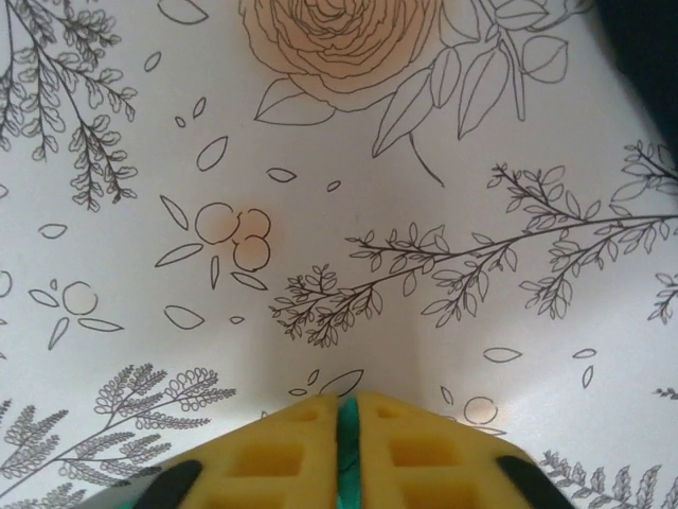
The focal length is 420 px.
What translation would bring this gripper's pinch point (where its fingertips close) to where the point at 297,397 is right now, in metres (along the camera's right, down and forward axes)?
(-0.012, -0.003, 0.002)

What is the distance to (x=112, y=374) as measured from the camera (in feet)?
0.314

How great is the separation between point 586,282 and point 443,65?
0.054m

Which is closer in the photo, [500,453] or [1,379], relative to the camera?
[500,453]

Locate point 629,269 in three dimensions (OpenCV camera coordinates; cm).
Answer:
(6.0, 0.3, 8.6)

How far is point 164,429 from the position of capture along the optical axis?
0.098 meters

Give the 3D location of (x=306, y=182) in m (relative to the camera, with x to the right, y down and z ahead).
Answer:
(-0.007, -0.015, 0.086)

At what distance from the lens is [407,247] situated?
8.7 cm

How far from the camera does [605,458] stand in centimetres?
9.4

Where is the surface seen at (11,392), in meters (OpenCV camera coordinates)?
(-0.079, 0.033, 0.098)

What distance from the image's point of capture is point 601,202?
8.4cm

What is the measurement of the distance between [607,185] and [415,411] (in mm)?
60

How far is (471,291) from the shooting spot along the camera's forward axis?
0.290 feet

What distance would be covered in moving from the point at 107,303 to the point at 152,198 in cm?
2.7

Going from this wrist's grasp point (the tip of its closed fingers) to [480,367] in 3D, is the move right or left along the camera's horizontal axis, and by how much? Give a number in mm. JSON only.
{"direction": "right", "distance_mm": 30}

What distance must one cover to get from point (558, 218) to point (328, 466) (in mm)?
65

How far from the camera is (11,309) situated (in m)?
0.094

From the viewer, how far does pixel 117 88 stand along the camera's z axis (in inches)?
3.29

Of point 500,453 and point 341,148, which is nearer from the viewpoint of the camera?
point 500,453

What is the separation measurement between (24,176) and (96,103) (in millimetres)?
23

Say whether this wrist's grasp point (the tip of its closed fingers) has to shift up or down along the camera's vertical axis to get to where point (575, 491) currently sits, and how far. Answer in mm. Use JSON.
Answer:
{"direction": "down", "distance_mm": 20}

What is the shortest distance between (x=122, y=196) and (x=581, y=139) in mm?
95

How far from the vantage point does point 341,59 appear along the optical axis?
3.18 inches

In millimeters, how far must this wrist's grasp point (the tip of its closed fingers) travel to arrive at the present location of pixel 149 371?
47
